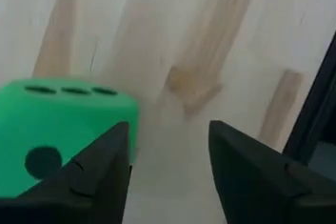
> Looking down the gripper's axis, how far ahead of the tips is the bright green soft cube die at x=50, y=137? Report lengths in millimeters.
31 millimeters
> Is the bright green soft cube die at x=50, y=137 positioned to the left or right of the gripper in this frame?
left
